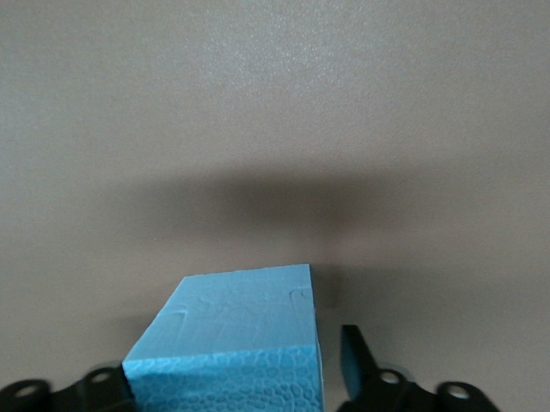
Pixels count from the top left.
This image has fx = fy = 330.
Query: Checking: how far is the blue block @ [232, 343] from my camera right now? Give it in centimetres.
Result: 10.1 cm
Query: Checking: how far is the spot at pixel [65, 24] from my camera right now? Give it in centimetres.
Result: 13.1 cm
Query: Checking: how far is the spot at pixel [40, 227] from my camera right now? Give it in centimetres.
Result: 15.4 cm
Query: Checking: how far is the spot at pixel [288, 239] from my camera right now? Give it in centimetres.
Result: 15.1 cm
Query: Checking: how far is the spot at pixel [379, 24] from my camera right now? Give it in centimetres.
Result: 12.7 cm
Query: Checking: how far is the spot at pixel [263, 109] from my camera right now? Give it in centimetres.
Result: 13.7 cm
